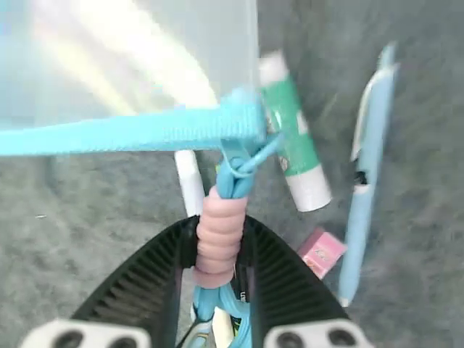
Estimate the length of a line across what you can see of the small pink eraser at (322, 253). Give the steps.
True size ≈ 2.1 cm
Edge pixels: (306, 240), (335, 264)
Apparent size = sqrt((335 - 306)^2 + (264 - 240)^2) = 38 px
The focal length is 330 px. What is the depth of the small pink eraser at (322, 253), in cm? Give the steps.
Distance = focal length * true size / apparent size = 330 * 2.1 / 38 = 18.2 cm
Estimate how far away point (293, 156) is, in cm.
17.1
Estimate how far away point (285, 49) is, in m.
0.178
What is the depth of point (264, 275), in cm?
9.8
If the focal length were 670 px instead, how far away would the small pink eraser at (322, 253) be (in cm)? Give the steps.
Distance = focal length * true size / apparent size = 670 * 2.1 / 38 = 37.0 cm
